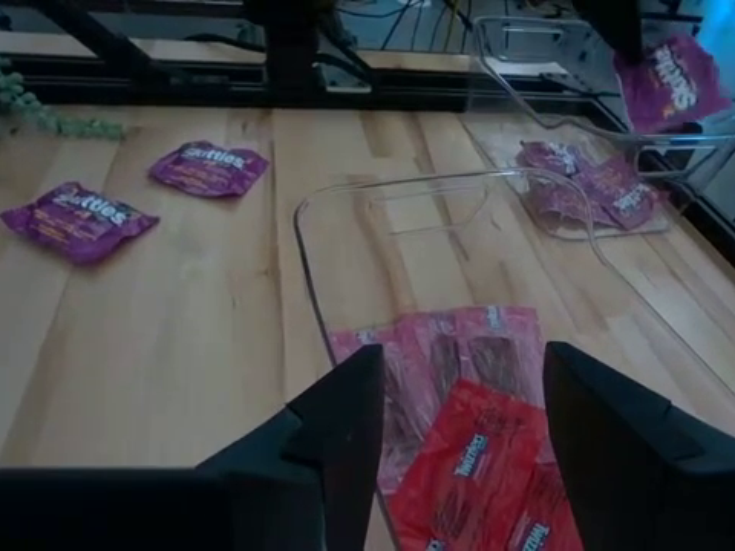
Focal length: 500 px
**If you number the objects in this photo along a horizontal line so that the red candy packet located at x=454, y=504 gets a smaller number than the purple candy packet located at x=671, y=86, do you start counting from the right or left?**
left

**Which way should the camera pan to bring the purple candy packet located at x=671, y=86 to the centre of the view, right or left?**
right

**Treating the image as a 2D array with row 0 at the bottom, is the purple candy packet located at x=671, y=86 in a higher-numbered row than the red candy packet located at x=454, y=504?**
yes

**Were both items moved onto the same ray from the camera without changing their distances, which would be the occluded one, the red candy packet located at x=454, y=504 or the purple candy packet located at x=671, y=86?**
the purple candy packet

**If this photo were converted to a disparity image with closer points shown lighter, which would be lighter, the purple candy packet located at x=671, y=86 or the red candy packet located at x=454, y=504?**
the red candy packet

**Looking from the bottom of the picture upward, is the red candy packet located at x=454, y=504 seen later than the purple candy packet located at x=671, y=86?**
no

